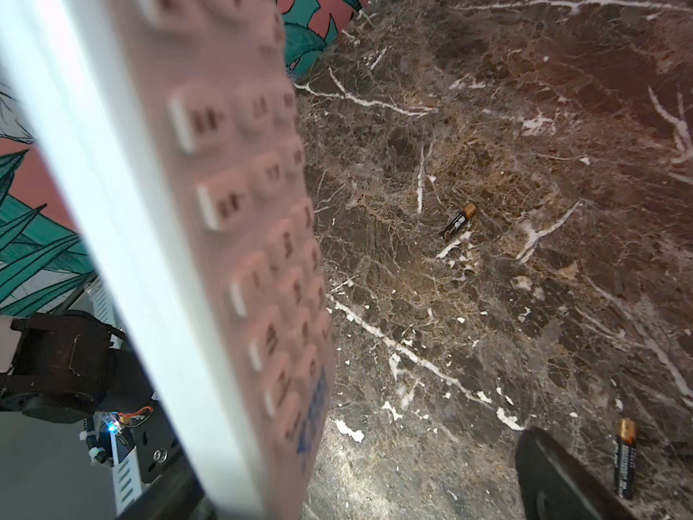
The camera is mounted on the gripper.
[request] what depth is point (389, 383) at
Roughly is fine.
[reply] The camera sees point (389, 383) at a depth of 29 cm.
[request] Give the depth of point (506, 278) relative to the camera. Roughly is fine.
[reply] In camera coordinates, point (506, 278) has a depth of 28 cm.
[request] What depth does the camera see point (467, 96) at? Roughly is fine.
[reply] Seen from the camera, point (467, 96) lies at a depth of 38 cm.
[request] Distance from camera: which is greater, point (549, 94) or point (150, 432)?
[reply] Between point (549, 94) and point (150, 432), the one lying at greater depth is point (150, 432).
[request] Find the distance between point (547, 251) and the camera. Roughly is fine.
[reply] From where the picture was taken, point (547, 251) is about 27 cm away.
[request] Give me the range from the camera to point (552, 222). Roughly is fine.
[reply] Looking through the camera, point (552, 222) is about 28 cm away.
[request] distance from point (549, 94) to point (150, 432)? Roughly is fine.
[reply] The real-world distance between point (549, 94) and point (150, 432) is approximately 56 cm.
